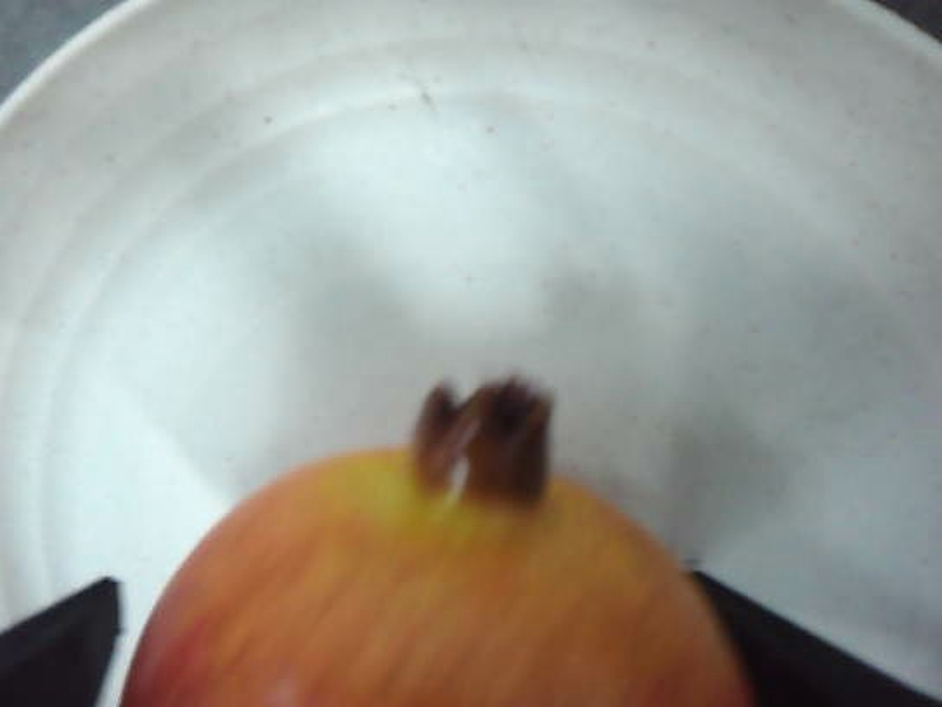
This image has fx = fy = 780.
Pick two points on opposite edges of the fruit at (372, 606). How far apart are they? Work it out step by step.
Actual span ≈ 6.9 cm
Edges: (156, 606), (709, 606)
Span in pixels = 709 − 156 = 553 px
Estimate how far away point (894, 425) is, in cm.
11.3
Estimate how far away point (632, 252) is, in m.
0.116
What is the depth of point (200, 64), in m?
0.123
